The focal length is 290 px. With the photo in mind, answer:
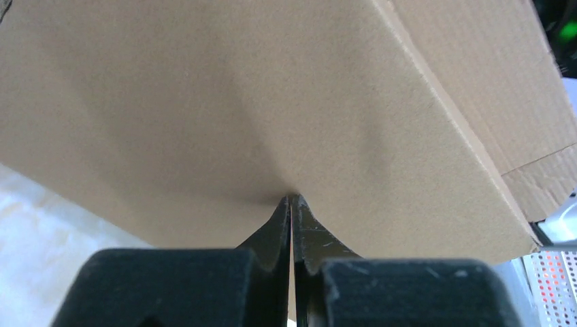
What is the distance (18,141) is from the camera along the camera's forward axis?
0.482ft

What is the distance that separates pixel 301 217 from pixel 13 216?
17.5cm

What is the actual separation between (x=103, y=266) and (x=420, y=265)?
37mm

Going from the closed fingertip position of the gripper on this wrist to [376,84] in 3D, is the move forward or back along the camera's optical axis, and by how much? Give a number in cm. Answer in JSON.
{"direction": "back", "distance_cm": 2.9}

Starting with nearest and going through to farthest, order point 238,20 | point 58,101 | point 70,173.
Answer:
point 238,20 < point 58,101 < point 70,173

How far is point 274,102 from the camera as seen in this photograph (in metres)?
0.126

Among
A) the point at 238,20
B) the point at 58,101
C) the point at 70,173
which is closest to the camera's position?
the point at 238,20

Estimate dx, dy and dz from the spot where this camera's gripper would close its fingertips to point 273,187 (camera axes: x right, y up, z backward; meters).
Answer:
(-0.010, 0.007, -0.004)

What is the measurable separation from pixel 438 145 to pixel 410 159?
14 millimetres

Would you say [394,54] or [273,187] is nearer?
[394,54]

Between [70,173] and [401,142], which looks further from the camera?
[70,173]

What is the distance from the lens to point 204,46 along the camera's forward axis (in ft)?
0.364

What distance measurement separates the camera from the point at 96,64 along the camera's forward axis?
0.393 ft

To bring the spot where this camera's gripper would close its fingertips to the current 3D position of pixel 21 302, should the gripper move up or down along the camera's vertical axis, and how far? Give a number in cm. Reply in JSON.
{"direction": "down", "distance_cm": 5.9}

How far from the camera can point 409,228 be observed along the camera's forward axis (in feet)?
0.560

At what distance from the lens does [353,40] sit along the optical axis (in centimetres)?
11.1

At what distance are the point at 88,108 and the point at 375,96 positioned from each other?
12.8 centimetres

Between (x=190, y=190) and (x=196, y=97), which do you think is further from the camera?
(x=190, y=190)

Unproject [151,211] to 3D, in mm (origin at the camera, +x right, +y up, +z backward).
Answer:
(-81, -27, -167)

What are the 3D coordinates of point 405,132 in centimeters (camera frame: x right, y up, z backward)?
(5.0, 1.4, -13.2)

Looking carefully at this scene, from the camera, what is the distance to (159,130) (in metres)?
0.134

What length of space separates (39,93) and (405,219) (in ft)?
0.628

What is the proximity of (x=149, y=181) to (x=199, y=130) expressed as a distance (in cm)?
4.6

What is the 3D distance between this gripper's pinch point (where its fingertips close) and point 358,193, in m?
0.036

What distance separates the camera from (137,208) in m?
0.166

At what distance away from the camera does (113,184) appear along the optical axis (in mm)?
158

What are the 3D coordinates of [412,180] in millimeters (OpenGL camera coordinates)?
(61, -8, -149)
